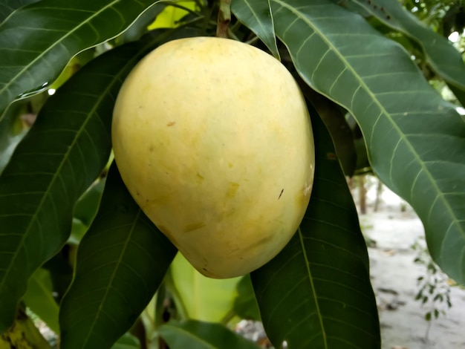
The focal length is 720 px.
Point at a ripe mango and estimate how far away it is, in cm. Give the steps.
Position in the image: (217, 151)
Opposite edges: (177, 39), (255, 269)
Apparent size = √((255 − 177)² + (269 − 39)²) = 243 px
Actual size ≈ 11.3 cm
Depth = focal length × actual size ÷ apparent size = 720 × 11.3 ÷ 243 = 33.5 cm
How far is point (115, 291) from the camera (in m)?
0.397
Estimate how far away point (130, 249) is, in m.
0.397
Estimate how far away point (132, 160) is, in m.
0.338
